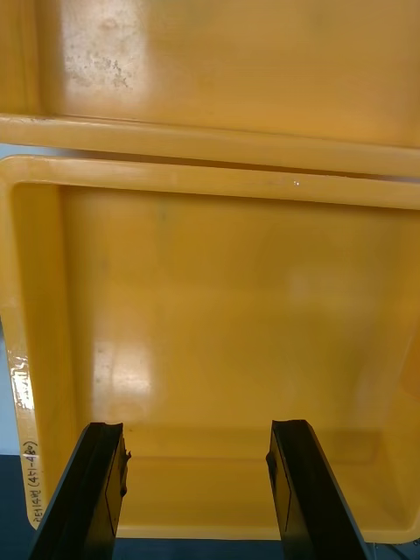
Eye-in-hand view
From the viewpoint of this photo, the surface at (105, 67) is 22.7 cm away.
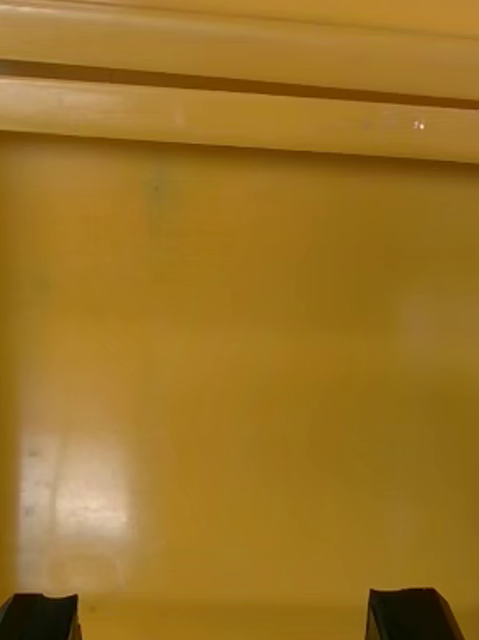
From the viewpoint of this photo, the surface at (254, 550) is 32.5 cm away.
